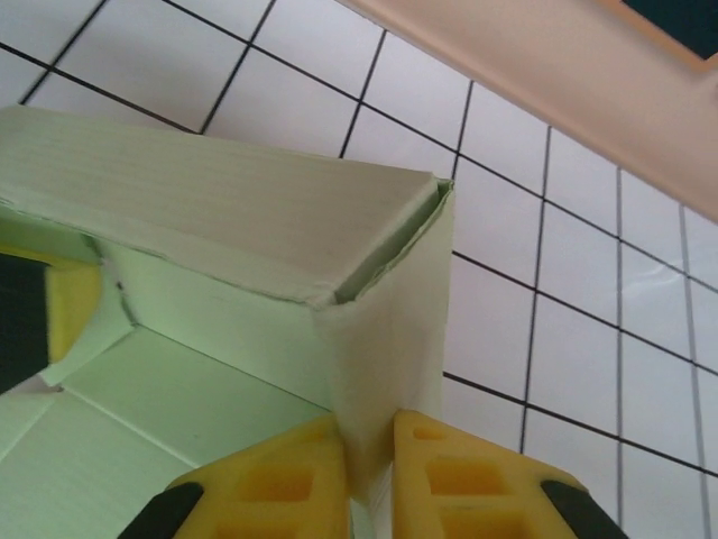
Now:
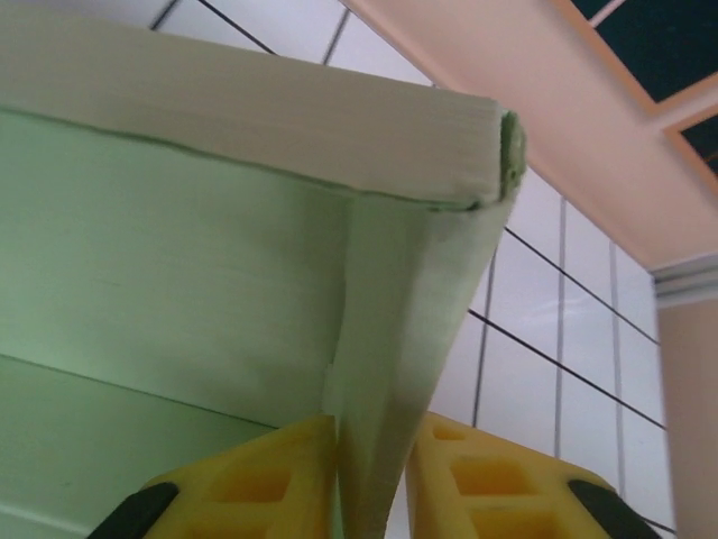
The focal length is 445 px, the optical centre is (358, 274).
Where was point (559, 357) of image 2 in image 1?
[620, 322]
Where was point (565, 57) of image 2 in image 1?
[599, 34]
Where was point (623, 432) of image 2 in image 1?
[701, 395]
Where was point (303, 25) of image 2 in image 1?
[347, 53]
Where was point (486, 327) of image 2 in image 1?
[536, 296]
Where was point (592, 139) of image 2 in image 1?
[642, 106]
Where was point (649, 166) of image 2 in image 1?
[710, 124]
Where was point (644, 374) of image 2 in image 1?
out of view
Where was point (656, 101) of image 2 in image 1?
[705, 58]
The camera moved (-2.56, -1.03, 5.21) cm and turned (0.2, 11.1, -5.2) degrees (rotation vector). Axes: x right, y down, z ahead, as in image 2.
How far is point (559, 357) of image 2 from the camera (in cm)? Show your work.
Match in image 1: (620, 322)
Lens distortion: small
Corrected for the turn = (620, 322) rotated by (-0.2, -11.1, 5.2) degrees = (510, 337)
Shift in x = 510 - 559 = -49 px
Pixels from centre = 510 - 358 = 152 px
Depth = (focal length · move right - pixels from centre · move ahead) / shift = (445 · (-2.56) - 152 · 5.21) / (-49) = (-1139.2 - 791.92) / (-49) = -1931.12 / (-49) = 39.4 cm
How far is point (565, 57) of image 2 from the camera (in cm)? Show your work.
Match in image 1: (599, 34)
Lens distortion: small
Corrected for the turn = (599, 34) rotated by (-0.2, -11.1, 5.2) degrees = (515, 73)
Shift in x = 515 - 565 = -50 px
Pixels from centre = 515 - 358 = 157 px
Depth = (focal length · move right - pixels from centre · move ahead) / shift = (445 · (-2.56) - 157 · 5.21) / (-50) = (-1139.2 - 817.97) / (-50) = -1957.17 / (-50) = 39.1 cm
